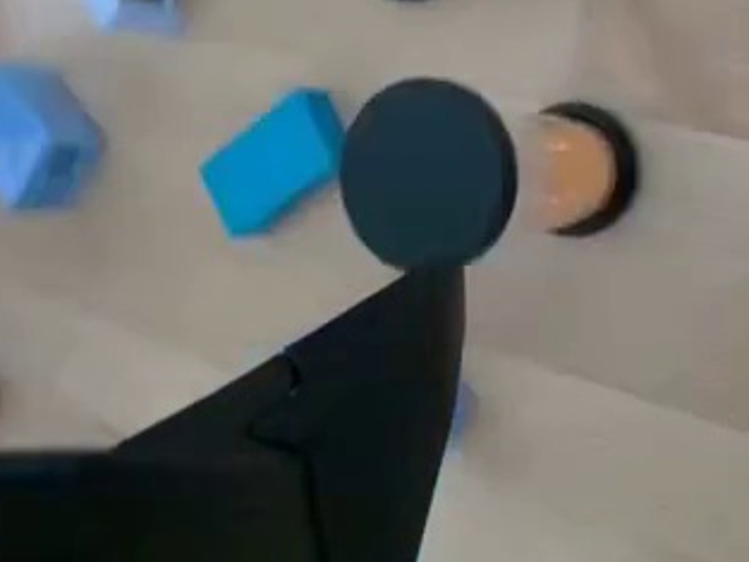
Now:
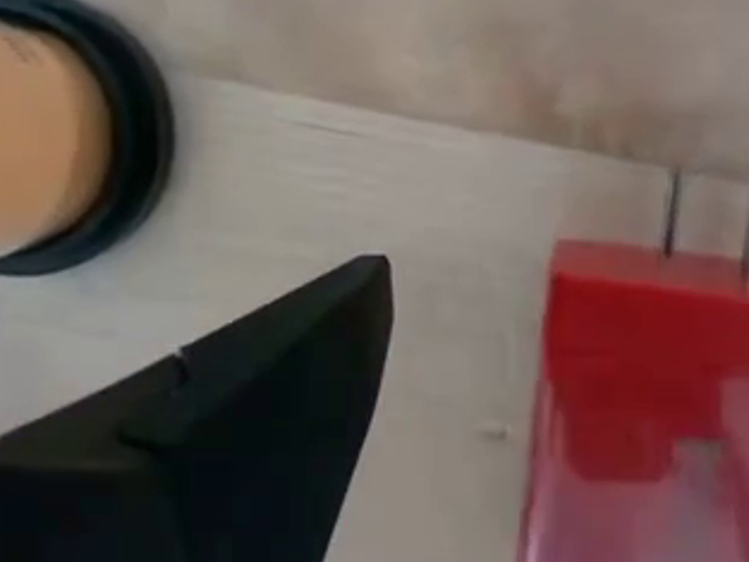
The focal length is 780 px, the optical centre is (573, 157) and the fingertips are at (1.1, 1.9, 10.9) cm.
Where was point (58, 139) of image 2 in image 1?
[599, 166]
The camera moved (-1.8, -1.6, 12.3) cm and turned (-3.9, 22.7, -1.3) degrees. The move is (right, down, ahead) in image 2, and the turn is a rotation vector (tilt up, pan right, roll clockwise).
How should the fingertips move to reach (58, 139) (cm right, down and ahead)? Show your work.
Match in image 1: (599, 166)
Lens distortion: small
With the camera's turn undone = (599, 166) rotated by (3.9, -22.7, 1.3) degrees = (277, 108)
Shift in x = 277 - 58 = 219 px
Pixels from centre = 277 - 573 = -296 px
Depth = (focal length × move right - pixels from centre × move ahead) / shift = (780 × (-1.8) - (-296) × 12.3) / 219 = (-1404 - (-3640.8)) / 219 = 2236.8 / 219 = 10.2 cm
Right of the camera = (x - centre x) × depth / focal length = (58 - 573) × 10.2 / 780 = -6.7 cm
Down from the camera = (y - centre y) × depth / focal length = (139 - 157) × 10.2 / 780 = -0.2 cm
Offset = (right, down, depth) - fingertips = (-6.7, -0.2, 10.2) - (1.1, 1.9, 10.9) = (-7.8, -2.1, -0.7) cm
Between the fingers? no
